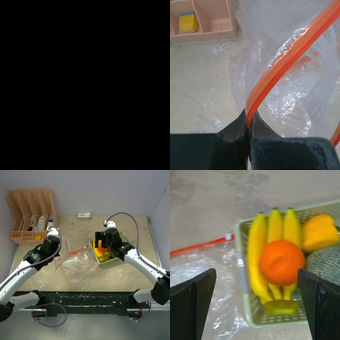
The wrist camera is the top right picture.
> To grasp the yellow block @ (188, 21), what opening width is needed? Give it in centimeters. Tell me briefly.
Close to 4.8 centimeters.
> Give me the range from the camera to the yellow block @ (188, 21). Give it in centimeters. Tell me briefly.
Roughly 36.0 centimeters from the viewpoint.
